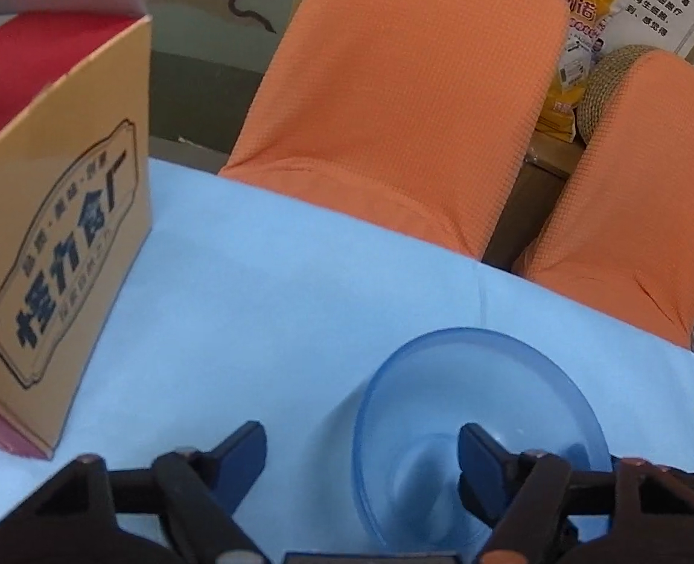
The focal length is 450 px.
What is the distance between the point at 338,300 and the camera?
7.89 inches

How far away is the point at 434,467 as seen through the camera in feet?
0.53

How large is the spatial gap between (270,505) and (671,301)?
0.81 meters

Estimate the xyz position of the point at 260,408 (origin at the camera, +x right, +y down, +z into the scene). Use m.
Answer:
(-0.033, 0.046, 0.160)

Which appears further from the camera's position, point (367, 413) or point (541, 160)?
point (541, 160)

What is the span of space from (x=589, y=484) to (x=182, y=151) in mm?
1442

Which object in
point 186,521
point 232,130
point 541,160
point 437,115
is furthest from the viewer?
point 232,130

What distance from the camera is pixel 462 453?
133 millimetres

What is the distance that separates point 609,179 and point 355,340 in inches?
22.59

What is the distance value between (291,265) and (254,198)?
0.05m

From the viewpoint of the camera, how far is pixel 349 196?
0.62 metres

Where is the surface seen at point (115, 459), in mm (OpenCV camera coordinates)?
(-82, 60, 133)

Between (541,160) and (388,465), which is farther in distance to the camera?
(541,160)

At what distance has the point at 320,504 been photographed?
14.3 cm

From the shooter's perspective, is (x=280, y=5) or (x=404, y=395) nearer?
(x=404, y=395)

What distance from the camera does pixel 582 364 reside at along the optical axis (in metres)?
0.21

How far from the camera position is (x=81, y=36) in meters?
0.10

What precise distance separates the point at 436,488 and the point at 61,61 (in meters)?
0.19

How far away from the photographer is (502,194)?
57.3 cm

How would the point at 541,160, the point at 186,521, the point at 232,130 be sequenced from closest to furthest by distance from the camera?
the point at 186,521
the point at 541,160
the point at 232,130

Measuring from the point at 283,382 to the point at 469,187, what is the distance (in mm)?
481

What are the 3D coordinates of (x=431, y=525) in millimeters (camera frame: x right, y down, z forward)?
(30, 89, 146)

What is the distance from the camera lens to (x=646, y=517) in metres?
0.06
